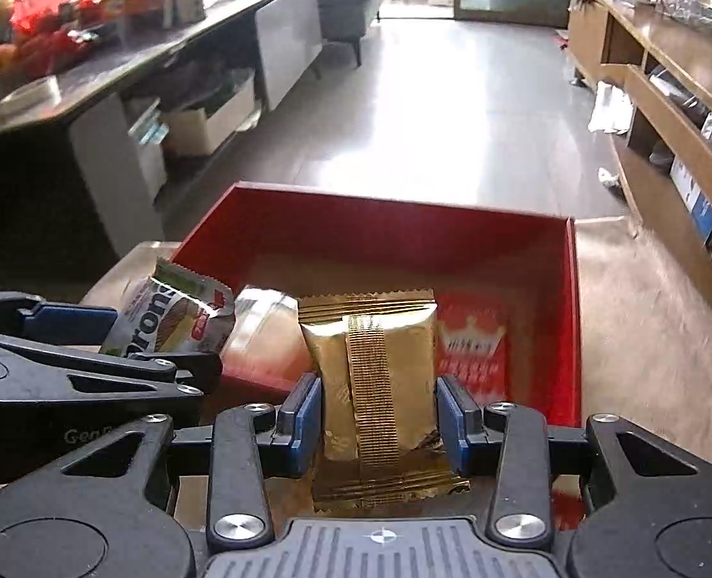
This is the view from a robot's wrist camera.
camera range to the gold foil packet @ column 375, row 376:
13.2 centimeters.
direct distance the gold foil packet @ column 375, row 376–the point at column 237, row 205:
28.6 centimeters.
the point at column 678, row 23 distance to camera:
74.8 centimeters.
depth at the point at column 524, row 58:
163.8 centimeters.
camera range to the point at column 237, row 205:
38.2 centimeters.
